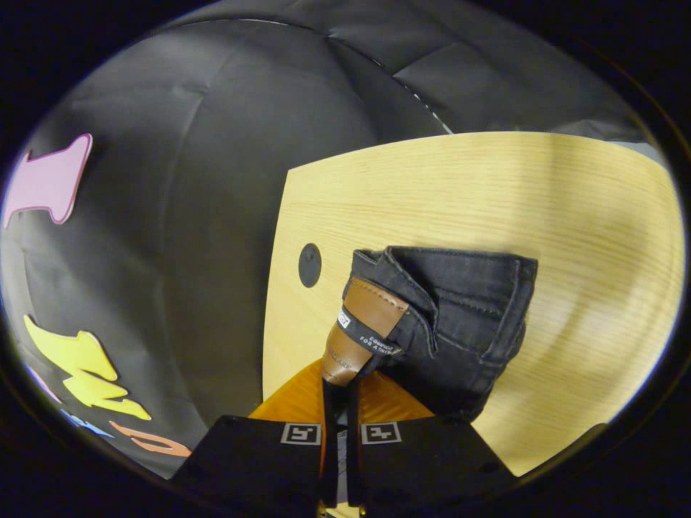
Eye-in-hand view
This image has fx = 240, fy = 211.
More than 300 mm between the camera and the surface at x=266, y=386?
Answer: yes
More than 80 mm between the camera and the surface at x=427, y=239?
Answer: yes
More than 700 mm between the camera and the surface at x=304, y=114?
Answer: no
